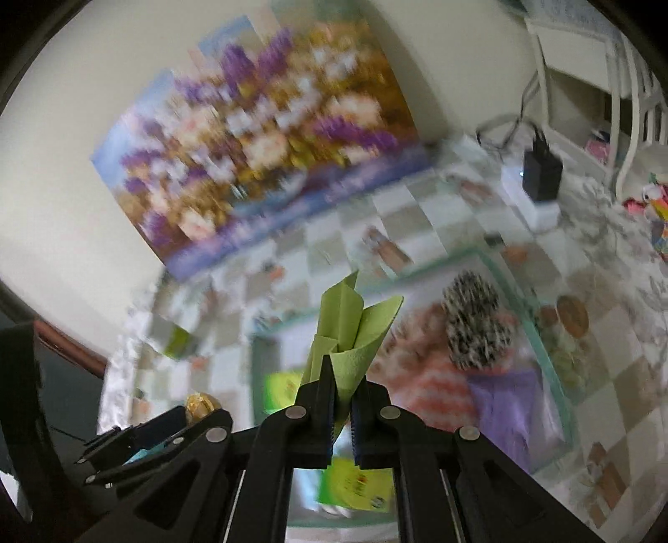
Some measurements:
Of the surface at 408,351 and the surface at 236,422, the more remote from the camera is the surface at 236,422.
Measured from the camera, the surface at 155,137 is 311 mm away.
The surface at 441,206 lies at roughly 331 mm from the camera.
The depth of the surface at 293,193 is 415 mm.
